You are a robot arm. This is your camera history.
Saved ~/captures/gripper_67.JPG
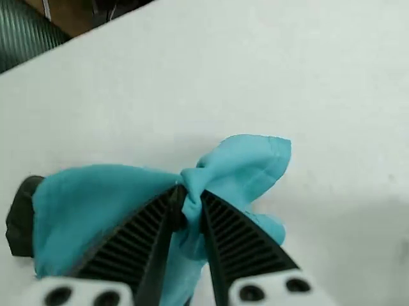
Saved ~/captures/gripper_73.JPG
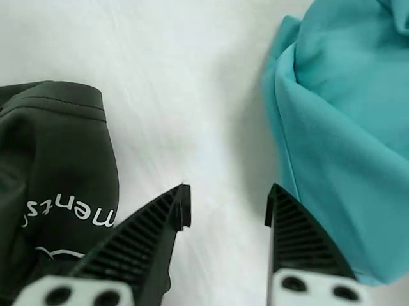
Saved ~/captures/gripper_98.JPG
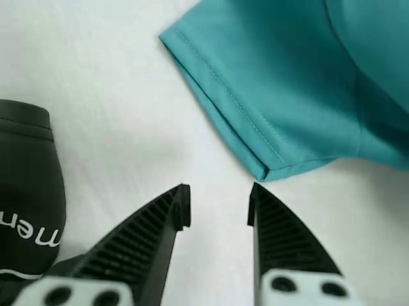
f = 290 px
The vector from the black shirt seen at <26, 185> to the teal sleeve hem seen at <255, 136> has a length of 14.0 centimetres.
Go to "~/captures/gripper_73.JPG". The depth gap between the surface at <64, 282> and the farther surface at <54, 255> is 13.2 centimetres.
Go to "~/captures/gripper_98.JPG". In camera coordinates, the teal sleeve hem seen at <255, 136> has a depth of 17.3 centimetres.
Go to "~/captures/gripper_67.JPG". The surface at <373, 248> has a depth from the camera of 28.1 centimetres.
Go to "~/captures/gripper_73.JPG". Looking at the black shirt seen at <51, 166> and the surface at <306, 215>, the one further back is the black shirt seen at <51, 166>.
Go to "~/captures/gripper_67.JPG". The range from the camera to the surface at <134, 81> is 37.2 centimetres.
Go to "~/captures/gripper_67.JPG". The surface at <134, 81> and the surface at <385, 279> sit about 35.1 centimetres from each other.
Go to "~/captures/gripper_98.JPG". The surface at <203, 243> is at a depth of 19.0 centimetres.
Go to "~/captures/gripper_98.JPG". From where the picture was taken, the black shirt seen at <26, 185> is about 17.1 centimetres away.
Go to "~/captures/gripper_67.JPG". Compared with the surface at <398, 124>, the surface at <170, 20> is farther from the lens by 8.1 centimetres.
